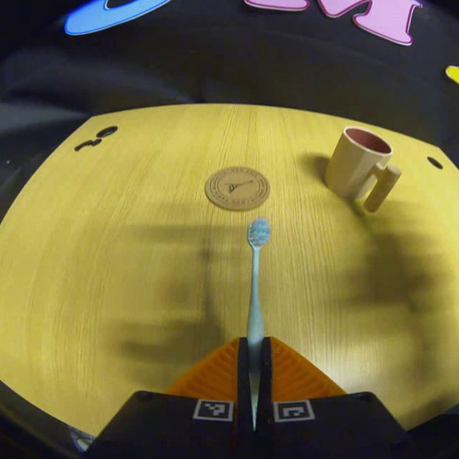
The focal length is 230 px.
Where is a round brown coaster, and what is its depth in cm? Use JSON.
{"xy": [237, 189], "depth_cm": 31.0}
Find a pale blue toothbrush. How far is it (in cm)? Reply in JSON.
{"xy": [256, 338], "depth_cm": 12.9}
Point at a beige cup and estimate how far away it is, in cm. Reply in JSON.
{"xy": [360, 170], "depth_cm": 26.5}
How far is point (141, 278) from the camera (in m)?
0.223
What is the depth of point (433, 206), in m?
0.340
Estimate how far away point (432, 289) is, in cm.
24.3
